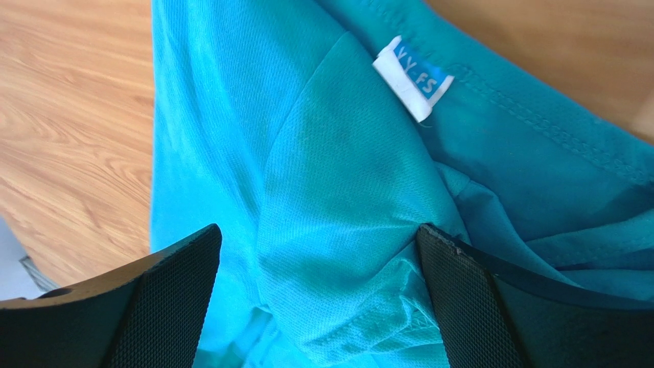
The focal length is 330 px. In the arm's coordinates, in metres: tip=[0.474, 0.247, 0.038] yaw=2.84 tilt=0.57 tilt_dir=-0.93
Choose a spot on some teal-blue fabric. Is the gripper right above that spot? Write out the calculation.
Teal-blue fabric: pixel (473, 178)
Where the gripper would land: (339, 199)
Error right in the image ≈ 0.056 m
Error up in the image ≈ 0.029 m
Image right, in the arm's axes = (cos(yaw), sin(yaw)) = (cos(2.84), sin(2.84)) = (-0.955, 0.297)
Image up, in the arm's axes = (-sin(yaw), cos(yaw)) = (-0.297, -0.955)
Move = error right × image right + error up × image up = 0.056 × (-0.955, 0.297) + 0.029 × (-0.297, -0.955) = (-0.062, -0.011) m
Target = tip + move = (0.474, 0.247) + (-0.062, -0.011) = (0.412, 0.236) m
Length of the move = √((-0.062)² + (-0.011)²) = 0.063 m
Lined up (within 0.02 m)? 0.063 ≥ 0.02, so no
